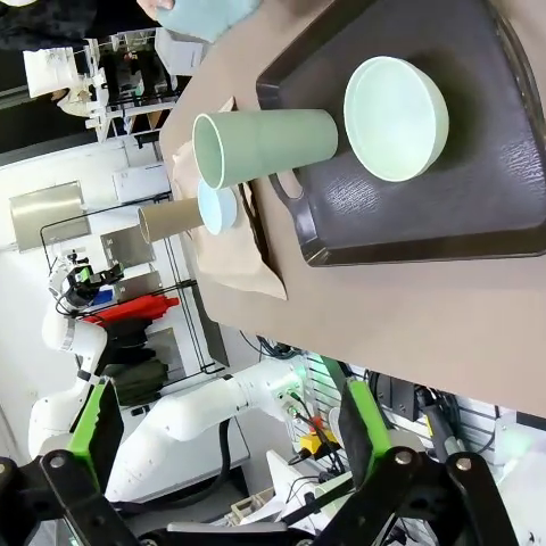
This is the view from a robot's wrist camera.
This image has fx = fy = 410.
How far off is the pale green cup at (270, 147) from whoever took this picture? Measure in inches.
Looks like 16.8 inches.
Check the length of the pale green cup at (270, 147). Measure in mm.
Roughly 176 millimeters.
